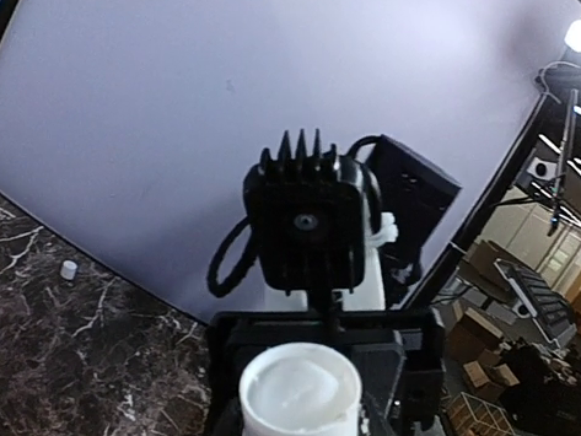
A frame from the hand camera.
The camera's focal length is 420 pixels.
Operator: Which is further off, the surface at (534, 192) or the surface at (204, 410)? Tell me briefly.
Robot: The surface at (534, 192) is further.
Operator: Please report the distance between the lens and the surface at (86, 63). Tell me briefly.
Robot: The camera is 688 mm from the surface at (86, 63).
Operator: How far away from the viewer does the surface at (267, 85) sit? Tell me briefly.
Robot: About 697 mm from the camera.
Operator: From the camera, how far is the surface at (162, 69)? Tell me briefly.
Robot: The surface at (162, 69) sits about 691 mm away.
